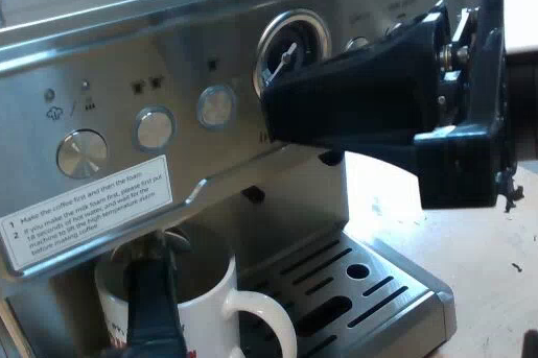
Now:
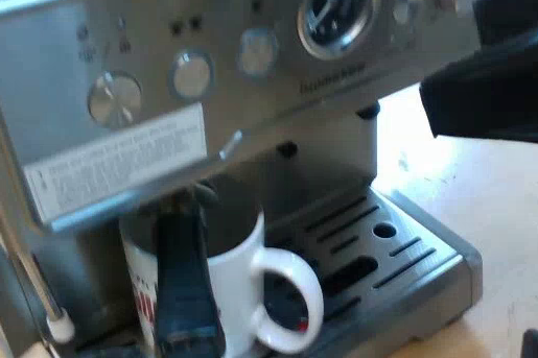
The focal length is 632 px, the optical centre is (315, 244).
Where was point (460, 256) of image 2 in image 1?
[431, 292]
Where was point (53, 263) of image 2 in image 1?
[32, 315]
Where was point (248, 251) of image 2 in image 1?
[220, 293]
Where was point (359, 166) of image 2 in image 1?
[330, 211]
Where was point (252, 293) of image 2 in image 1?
[227, 336]
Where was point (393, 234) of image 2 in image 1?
[366, 274]
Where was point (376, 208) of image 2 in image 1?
[349, 250]
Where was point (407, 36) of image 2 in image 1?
hidden
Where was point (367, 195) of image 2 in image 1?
[340, 239]
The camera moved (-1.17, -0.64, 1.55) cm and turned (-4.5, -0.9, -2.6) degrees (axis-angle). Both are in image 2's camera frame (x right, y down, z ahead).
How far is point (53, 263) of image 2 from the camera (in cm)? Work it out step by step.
Match in image 1: (32, 315)
Lens distortion: small
With the camera's turn undone = (32, 315) rotated by (4.5, 0.9, 2.6) degrees = (43, 252)
Disparity in y = 252 - 263 = -11 px
Pixels from centre = 252 - 244 = 8 px
Depth = (focal length · move down - pixels from centre · move ahead) / disparity = (632 · (-0.64) - 8 · 1.55) / (-11) = (-404.48 - 12.4) / (-11) = -416.88 / (-11) = 37.9 cm
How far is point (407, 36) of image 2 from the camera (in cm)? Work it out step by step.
Match in image 1: hidden, so can't triangulate
Depth ≈ 30.2 cm
